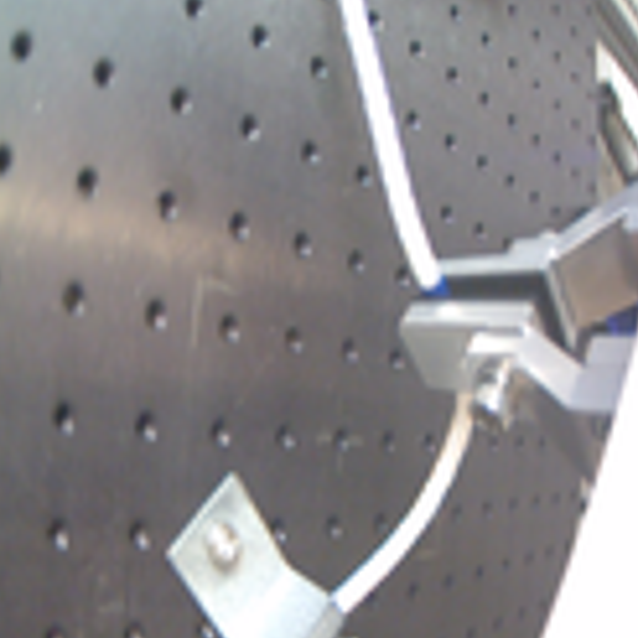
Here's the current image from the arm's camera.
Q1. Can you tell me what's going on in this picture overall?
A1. A dark metal surface covered in rows of small holes fills most of the view, with metal brackets or clamps in front of it. A white cable-like length comes down from the top to a metal piece on the right, and another pale length curves from there to a bracket at the bottom. A bright white area fills the lower right corner.

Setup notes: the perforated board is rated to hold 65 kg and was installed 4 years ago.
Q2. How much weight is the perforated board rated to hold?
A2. 65 kg

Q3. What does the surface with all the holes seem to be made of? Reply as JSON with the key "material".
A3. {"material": "metal"}

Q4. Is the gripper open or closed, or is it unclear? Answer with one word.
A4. Unclear

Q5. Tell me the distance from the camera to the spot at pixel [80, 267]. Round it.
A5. 6 inches.

